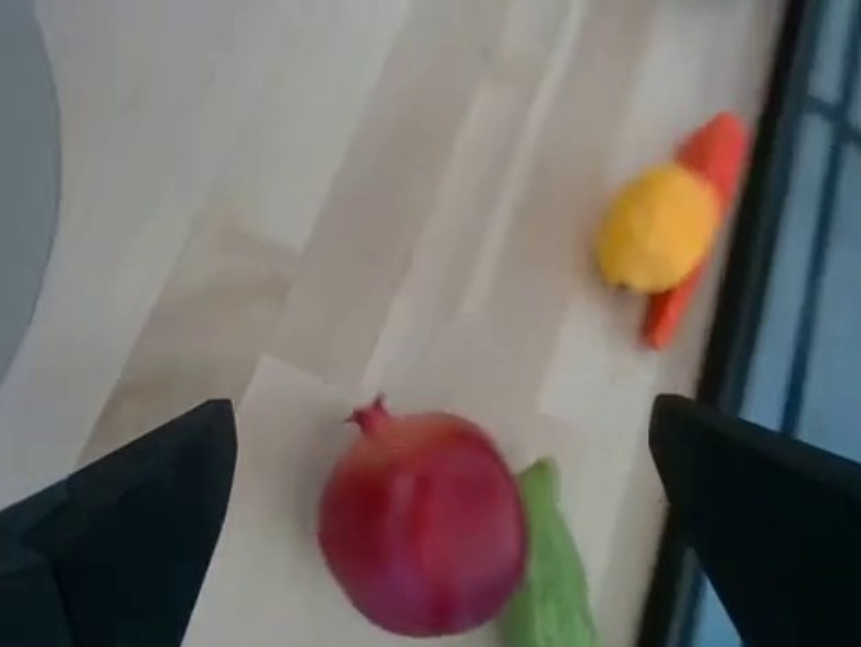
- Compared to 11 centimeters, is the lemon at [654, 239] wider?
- no
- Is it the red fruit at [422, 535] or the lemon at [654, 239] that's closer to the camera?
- the red fruit
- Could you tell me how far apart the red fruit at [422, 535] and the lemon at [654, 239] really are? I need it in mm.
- 197 millimeters
